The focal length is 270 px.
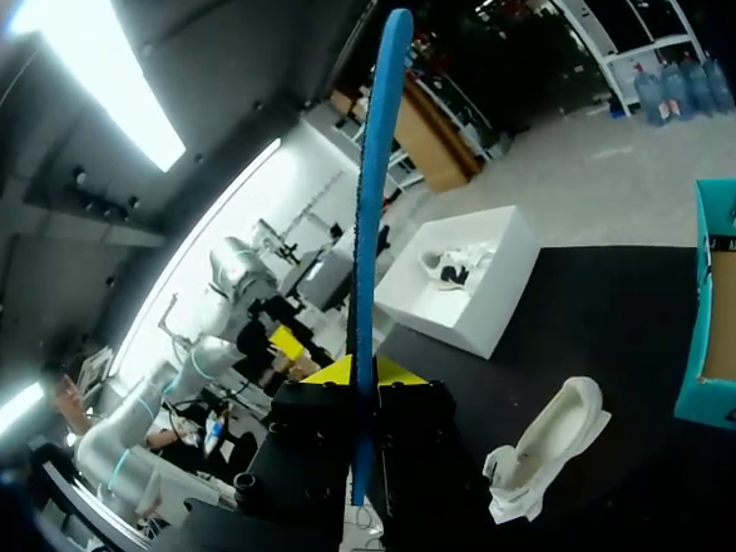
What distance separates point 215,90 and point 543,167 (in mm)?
4053

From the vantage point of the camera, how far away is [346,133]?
176.19 inches

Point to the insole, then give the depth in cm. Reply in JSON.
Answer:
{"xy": [371, 205], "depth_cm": 7.8}

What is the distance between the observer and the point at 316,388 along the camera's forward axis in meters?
0.087

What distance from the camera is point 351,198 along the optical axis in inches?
179.07

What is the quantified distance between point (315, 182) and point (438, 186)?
7.285ft

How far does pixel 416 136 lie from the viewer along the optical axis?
119.72 inches

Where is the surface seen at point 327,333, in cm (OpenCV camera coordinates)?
(-51.4, 73.8, 334.8)

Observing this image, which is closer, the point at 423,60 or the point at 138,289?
the point at 423,60

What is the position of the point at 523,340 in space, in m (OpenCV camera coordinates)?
(0.305, 0.131, 0.448)

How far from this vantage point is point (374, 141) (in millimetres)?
69

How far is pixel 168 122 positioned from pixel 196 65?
4.612ft

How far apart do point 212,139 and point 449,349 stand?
15.597 ft

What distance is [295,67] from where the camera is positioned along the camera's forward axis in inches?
135.12

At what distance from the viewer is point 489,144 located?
2736mm

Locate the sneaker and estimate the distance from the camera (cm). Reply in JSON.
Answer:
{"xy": [546, 451], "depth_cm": 25.4}

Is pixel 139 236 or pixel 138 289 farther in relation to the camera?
pixel 138 289

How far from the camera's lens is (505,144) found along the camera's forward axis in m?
2.710

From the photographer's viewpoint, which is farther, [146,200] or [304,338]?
[146,200]
